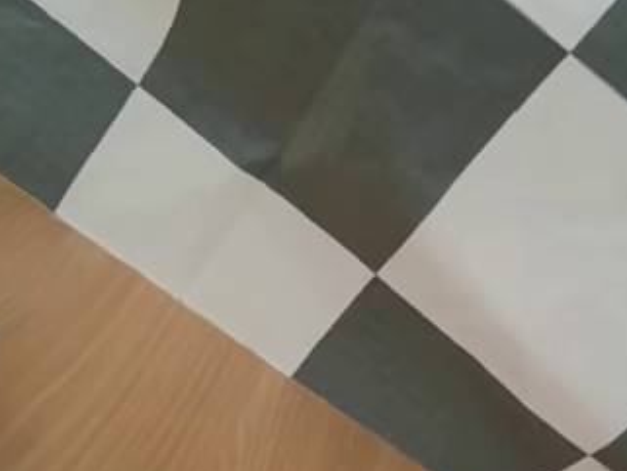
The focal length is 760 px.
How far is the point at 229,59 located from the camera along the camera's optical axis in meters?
0.379

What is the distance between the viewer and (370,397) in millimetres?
432

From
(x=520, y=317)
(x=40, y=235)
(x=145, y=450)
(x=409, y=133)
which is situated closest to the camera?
(x=145, y=450)

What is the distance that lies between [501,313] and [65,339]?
209 mm

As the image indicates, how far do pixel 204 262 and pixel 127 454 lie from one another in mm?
129

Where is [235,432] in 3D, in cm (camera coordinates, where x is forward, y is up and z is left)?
(37.2, -9.7, 3.8)

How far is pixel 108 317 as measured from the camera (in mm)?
387

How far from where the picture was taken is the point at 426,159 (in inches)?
14.03

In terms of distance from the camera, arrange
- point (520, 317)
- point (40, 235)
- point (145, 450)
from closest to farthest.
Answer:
point (145, 450), point (520, 317), point (40, 235)

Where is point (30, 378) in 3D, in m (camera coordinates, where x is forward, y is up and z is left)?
(0.328, -0.060, 0.116)

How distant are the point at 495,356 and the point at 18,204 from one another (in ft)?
0.853

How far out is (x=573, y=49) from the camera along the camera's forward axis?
317 mm

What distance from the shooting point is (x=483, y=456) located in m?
0.426

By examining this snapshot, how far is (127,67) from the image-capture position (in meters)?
0.404

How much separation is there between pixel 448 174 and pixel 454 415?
0.147 metres

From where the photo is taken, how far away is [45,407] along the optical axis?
1.051 ft

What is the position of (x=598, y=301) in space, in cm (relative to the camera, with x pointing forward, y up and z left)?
(36.3, -3.3, -14.3)

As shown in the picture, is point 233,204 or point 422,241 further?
point 233,204

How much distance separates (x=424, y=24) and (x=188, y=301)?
0.660 ft

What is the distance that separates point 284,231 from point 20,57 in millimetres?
155

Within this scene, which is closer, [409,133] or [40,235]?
[409,133]

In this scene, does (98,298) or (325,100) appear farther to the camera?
(98,298)

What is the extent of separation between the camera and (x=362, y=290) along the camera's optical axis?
1.345ft
